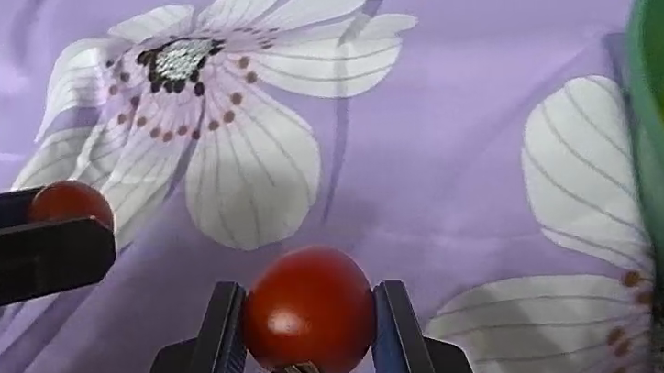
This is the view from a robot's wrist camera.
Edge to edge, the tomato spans 1.1 inches.
